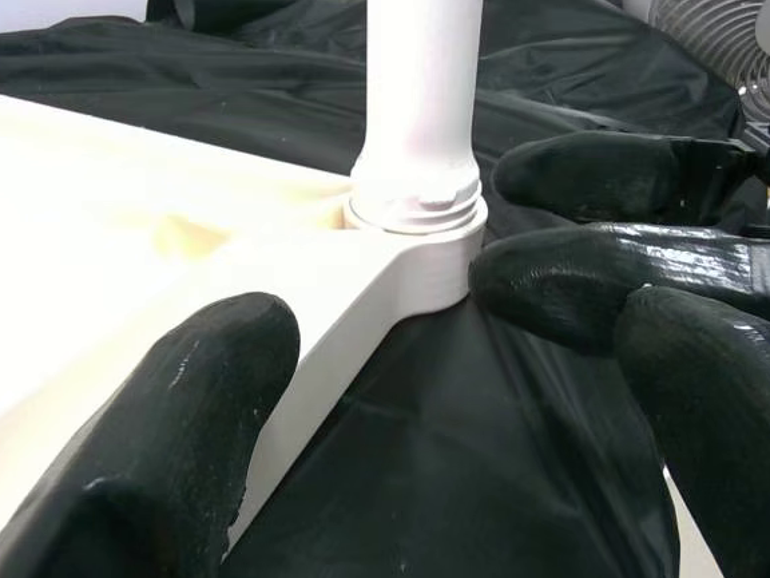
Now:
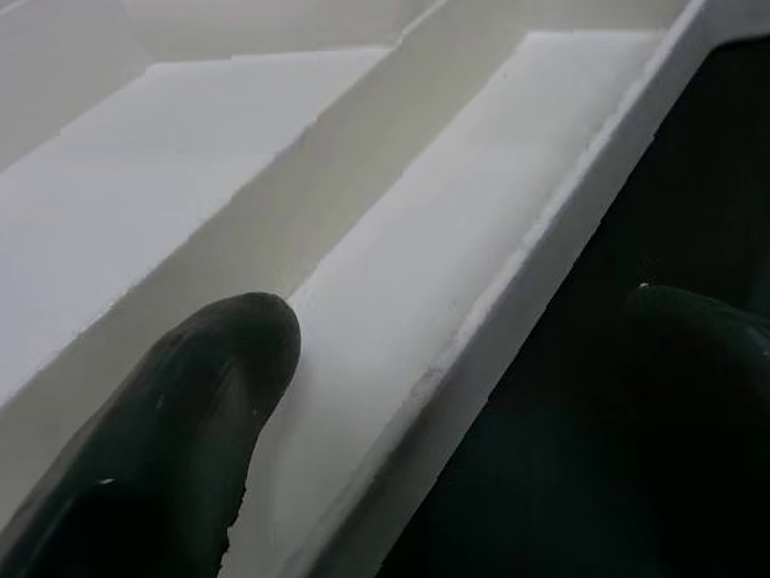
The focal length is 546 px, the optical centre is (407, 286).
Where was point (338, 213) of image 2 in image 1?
out of view
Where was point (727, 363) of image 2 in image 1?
on the gripper
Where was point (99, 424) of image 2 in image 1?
on the gripper
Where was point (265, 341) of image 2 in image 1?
on the gripper
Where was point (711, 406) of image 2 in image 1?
on the gripper
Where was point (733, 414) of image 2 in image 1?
on the gripper
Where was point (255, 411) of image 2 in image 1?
on the gripper
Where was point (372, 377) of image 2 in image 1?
out of view
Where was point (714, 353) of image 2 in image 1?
on the gripper
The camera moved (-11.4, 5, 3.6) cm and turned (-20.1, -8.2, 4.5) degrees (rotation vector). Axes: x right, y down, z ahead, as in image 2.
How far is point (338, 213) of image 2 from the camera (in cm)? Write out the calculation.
In image 1: out of view, so can't triangulate
Estimated depth ≈ 14.1 cm
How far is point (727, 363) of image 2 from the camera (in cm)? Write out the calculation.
In image 1: it moves with the camera, so can't triangulate
Estimated depth ≈ 7.3 cm
